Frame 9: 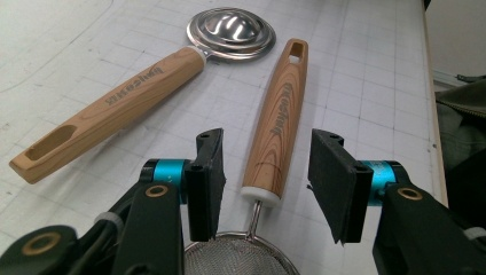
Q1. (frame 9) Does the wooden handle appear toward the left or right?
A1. left

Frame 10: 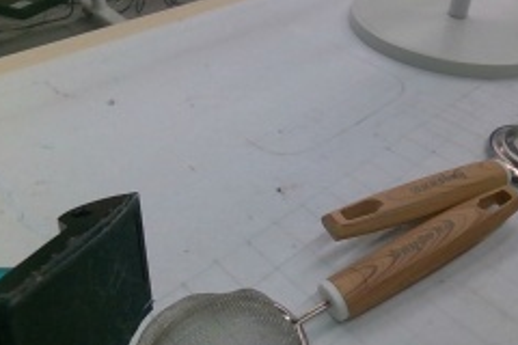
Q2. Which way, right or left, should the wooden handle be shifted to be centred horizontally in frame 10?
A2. left

